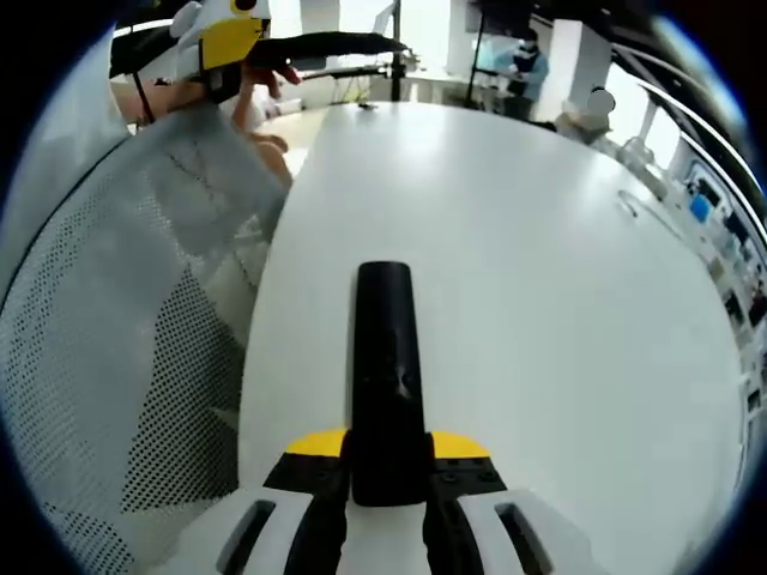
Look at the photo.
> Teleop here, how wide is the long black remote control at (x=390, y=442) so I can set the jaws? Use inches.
I'd estimate 1.4 inches.
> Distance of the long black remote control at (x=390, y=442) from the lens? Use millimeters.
About 105 millimeters from the camera.
